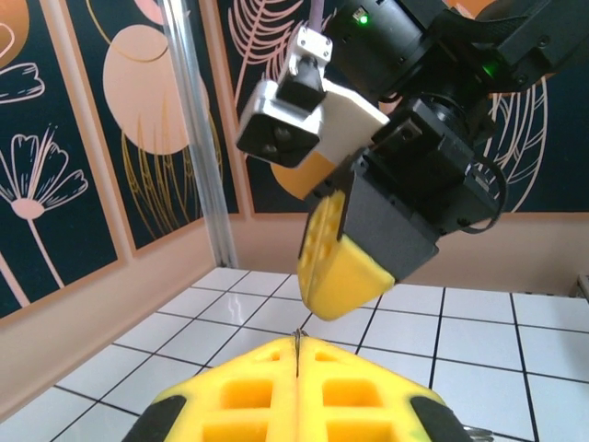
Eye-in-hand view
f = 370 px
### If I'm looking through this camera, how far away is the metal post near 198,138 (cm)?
83.1

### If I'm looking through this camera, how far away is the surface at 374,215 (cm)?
17.4

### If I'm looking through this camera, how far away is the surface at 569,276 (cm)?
61.9

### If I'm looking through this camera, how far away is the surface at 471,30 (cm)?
21.6

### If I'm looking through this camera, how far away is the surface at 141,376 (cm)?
51.6

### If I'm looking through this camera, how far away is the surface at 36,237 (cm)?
54.2

